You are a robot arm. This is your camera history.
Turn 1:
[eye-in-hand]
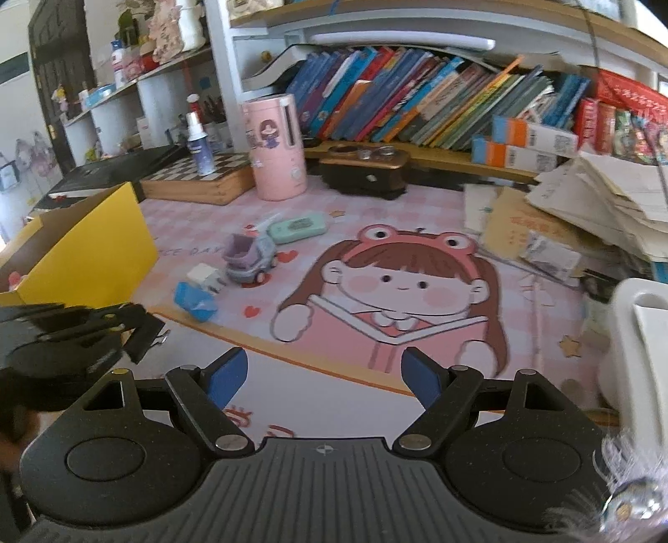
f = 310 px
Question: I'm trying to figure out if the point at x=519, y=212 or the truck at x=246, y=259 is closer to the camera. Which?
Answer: The truck at x=246, y=259.

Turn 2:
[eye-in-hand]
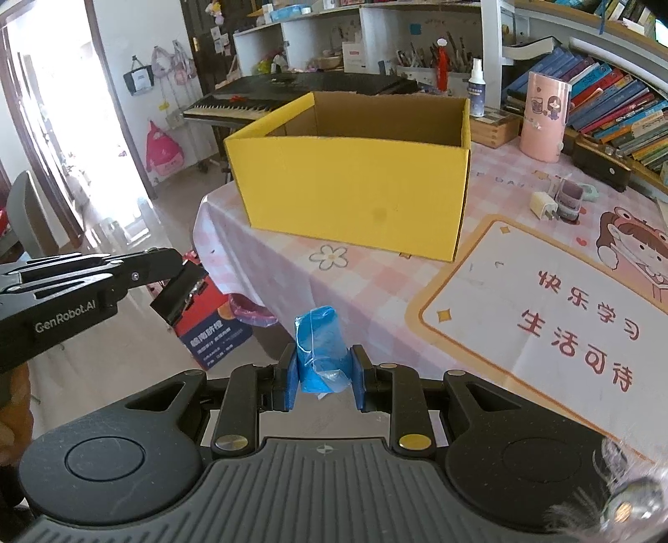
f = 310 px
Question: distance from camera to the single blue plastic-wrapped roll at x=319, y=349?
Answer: 12.6cm.

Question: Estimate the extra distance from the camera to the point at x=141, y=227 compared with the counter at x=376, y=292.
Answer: 170.5cm.

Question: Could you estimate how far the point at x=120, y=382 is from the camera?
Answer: 108.1cm.

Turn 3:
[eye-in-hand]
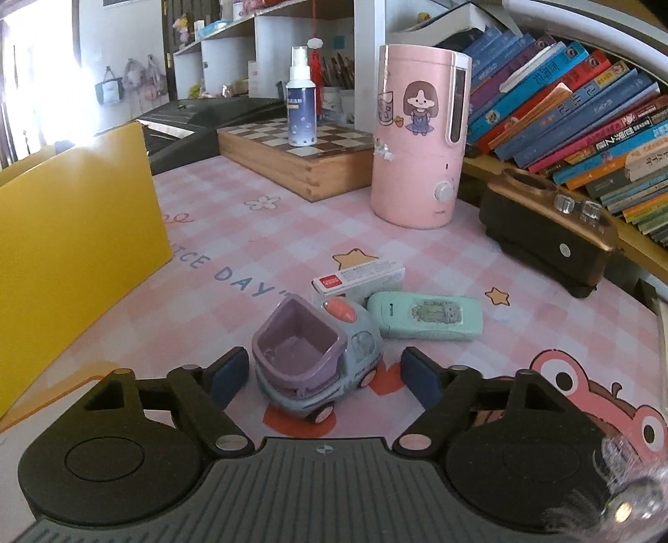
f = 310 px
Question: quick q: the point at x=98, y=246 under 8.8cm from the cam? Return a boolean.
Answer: False

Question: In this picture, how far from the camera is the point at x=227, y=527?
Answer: 3.5cm.

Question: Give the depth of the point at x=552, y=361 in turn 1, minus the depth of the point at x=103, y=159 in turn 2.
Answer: -204.1cm.

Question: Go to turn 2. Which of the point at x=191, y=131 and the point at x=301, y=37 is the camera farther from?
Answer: The point at x=191, y=131.

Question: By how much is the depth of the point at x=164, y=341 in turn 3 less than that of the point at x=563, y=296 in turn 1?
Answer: 7.5cm.

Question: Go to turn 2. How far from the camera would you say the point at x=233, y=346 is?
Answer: 112.0cm.

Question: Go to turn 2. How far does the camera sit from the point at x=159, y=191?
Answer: 231.7cm.

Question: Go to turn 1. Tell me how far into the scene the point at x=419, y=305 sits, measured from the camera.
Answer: 27.3cm.

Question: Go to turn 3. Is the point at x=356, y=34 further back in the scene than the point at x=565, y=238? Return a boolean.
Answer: True

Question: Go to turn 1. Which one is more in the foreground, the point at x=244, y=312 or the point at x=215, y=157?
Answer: The point at x=244, y=312.

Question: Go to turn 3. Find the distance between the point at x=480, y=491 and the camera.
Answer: 4.0cm.

